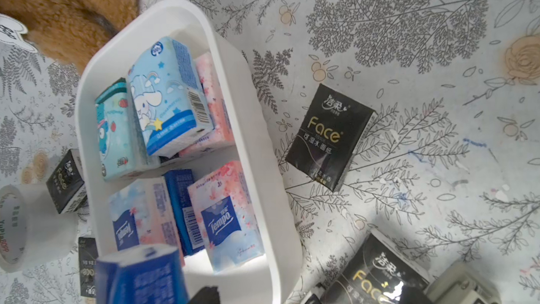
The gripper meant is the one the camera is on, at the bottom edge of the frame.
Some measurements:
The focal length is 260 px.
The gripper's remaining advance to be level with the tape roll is 16.4cm.
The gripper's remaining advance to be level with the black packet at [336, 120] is 11.2cm.
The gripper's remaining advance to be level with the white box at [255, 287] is 9.1cm.
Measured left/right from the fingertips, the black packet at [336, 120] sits 1.8cm to the right.
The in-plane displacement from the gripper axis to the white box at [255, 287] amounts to 4.9cm to the left and 11.1cm down.
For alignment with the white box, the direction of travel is left.
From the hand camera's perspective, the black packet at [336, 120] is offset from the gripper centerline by 2.6cm up.
